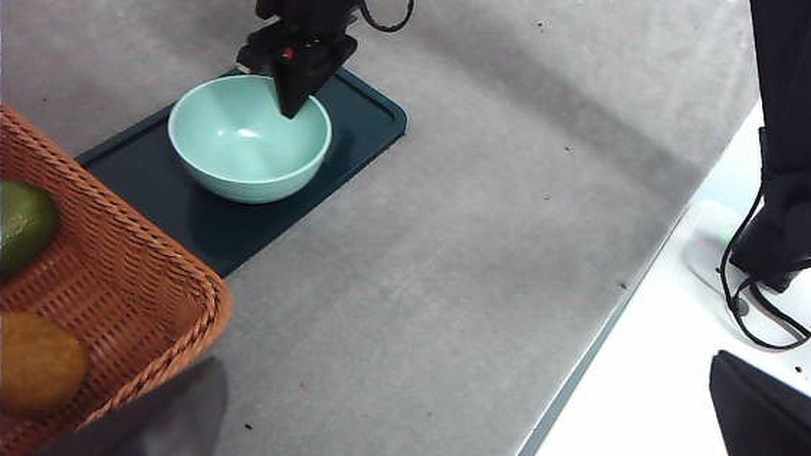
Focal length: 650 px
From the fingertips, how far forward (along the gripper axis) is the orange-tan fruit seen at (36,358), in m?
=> approx. 0.226 m
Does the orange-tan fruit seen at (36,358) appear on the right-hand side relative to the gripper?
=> no
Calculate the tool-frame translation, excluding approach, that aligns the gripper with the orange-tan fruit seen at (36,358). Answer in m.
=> left: 0.256 m / down: 0.142 m
